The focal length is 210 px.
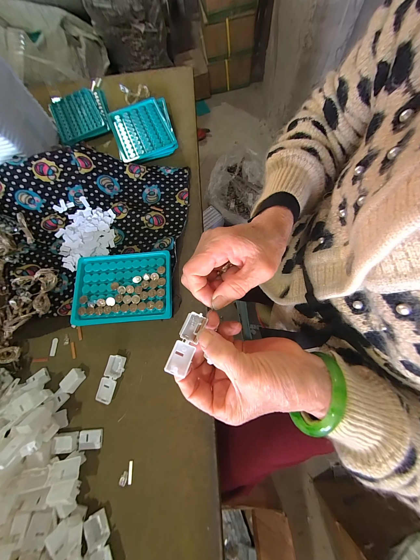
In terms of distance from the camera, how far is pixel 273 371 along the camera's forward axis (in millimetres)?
164

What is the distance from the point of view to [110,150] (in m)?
0.393

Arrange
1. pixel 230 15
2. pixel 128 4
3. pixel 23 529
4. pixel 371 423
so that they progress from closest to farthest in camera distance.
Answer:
pixel 371 423
pixel 23 529
pixel 128 4
pixel 230 15

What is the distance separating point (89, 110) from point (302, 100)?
3.645 feet

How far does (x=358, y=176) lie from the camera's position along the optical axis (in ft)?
0.596

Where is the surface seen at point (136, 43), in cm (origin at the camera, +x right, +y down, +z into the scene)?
(-41.5, -132.5, 116.6)

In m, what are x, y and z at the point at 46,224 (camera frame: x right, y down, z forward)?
(-0.256, -0.086, 0.325)

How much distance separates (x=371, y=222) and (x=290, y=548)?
2.618 feet

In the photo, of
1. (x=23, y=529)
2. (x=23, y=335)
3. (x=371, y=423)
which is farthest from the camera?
(x=23, y=335)

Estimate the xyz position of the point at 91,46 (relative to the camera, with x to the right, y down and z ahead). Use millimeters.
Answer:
(-656, -1292, 1150)

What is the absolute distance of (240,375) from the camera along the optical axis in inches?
6.41

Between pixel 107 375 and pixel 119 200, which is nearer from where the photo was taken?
pixel 107 375

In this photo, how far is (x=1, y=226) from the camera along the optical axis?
0.312 metres

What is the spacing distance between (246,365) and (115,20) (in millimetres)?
1763

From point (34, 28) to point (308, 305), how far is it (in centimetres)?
201.0

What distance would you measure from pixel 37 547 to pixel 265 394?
286mm

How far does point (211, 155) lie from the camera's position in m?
1.337

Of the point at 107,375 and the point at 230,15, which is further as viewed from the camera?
the point at 230,15

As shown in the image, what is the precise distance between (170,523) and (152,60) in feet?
6.329

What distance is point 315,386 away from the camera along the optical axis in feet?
0.563

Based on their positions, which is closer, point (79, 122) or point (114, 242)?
point (114, 242)

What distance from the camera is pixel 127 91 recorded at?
0.418 meters

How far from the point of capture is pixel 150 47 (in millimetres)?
1201
